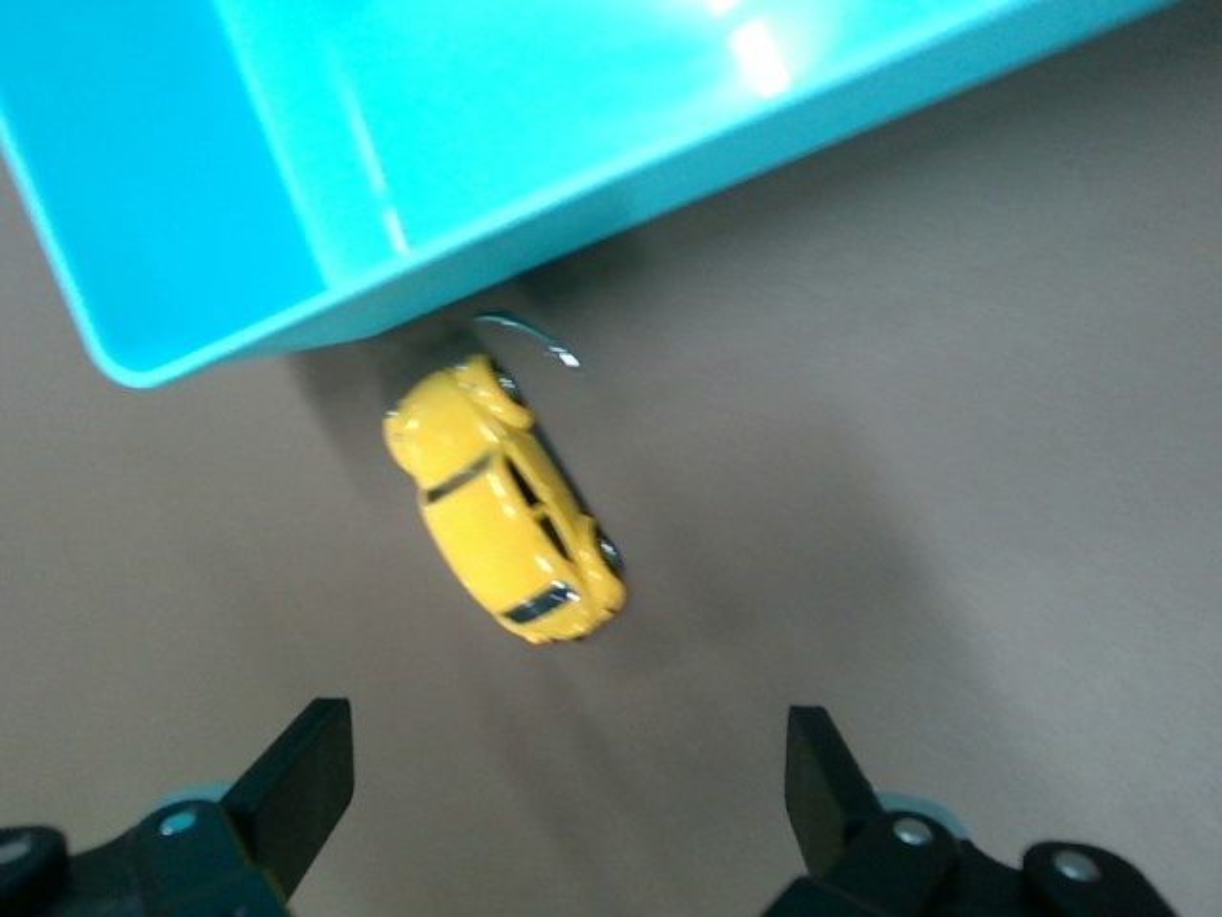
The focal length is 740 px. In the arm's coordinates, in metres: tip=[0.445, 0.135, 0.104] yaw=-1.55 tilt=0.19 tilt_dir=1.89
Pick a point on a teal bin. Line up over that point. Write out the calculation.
Teal bin: at (264, 176)
Where the gripper would land: (647, 586)
Offset right in the picture ≈ -0.133 m
Offset up in the picture ≈ 0.153 m
Picture right, in the arm's axes = (cos(yaw), sin(yaw)) = (cos(-1.55), sin(-1.55)) = (0.021, -1.000)
Picture up, in the arm's axes = (-sin(yaw), cos(yaw)) = (1.000, 0.021)
Move = offset right × picture right + offset up × picture up = -0.133 × (0.021, -1.000) + 0.153 × (1.000, 0.021) = (0.150, 0.136) m
Goal = tip + move = (0.445, 0.135) + (0.150, 0.136) = (0.595, 0.271) m
Distance to move = √(0.150² + 0.136²) = 0.202 m
Already lined up (within 0.02 m)? 0.202 ≥ 0.02, so no
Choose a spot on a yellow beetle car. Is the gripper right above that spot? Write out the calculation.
Yellow beetle car: at (506, 520)
Where the gripper would land: (647, 586)
Offset right in the picture ≈ -0.041 m
Offset up in the picture ≈ 0.032 m
Picture right, in the arm's axes = (cos(yaw), sin(yaw)) = (cos(-1.55), sin(-1.55)) = (0.021, -1.000)
Picture up, in the arm's axes = (-sin(yaw), cos(yaw)) = (1.000, 0.021)
Move = offset right × picture right + offset up × picture up = -0.041 × (0.021, -1.000) + 0.032 × (1.000, 0.021) = (0.031, 0.042) m
Goal = tip + move = (0.445, 0.135) + (0.031, 0.042) = (0.476, 0.177) m
Distance to move = √(0.031² + 0.042²) = 0.052 m
Lined up (within 0.02 m)? 0.052 ≥ 0.02, so no
